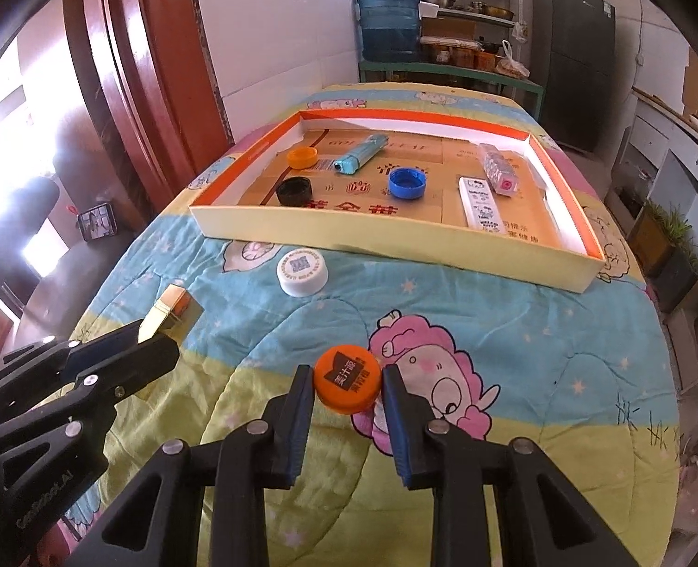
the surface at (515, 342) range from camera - 13.4 cm
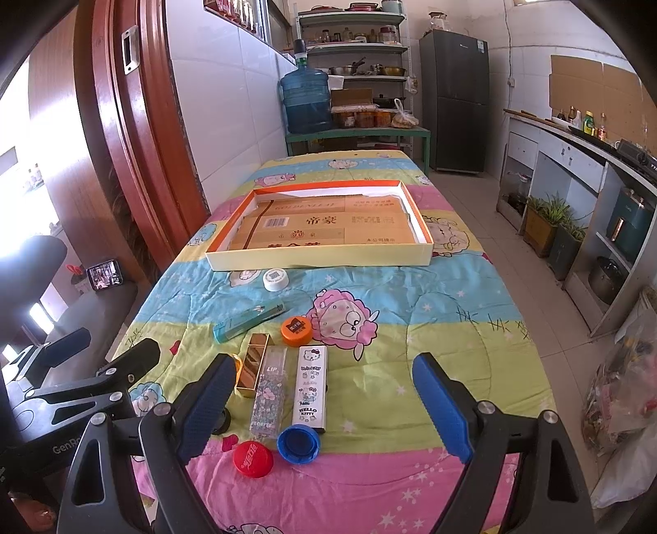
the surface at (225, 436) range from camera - 17.2 cm
